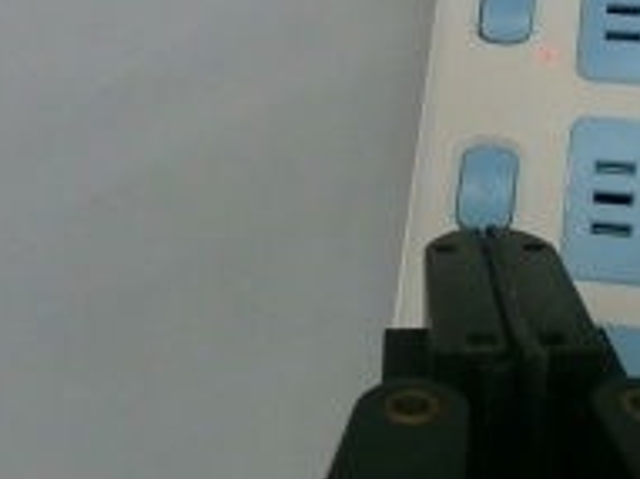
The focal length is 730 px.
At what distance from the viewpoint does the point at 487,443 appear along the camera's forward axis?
0.250 feet

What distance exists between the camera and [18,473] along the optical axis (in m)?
0.19

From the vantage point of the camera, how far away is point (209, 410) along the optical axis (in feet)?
0.59

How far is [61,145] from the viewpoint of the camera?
8.27 inches

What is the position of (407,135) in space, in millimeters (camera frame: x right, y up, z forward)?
(23, 27, 185)

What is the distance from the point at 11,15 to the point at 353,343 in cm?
14.3

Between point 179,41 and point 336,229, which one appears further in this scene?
point 179,41

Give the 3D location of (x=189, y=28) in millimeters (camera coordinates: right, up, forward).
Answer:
(-35, 59, 210)

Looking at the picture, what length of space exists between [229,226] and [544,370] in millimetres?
126

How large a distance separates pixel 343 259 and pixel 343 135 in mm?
33

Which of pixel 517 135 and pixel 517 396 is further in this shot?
pixel 517 135

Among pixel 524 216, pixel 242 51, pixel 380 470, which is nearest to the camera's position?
pixel 380 470

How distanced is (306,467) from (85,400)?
0.06 m

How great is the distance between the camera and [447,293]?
0.09 metres

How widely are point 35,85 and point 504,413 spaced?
0.18 m

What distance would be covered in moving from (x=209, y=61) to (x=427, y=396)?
0.501ft

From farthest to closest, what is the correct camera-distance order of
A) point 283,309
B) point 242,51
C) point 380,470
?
point 242,51, point 283,309, point 380,470

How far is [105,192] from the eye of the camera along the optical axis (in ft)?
0.67

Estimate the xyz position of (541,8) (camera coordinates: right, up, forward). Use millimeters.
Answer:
(48, 50, 151)

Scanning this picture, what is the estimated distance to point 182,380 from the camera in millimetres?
184

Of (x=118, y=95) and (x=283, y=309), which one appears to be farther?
(x=118, y=95)

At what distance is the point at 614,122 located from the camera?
5.54 inches

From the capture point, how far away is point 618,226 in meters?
0.14
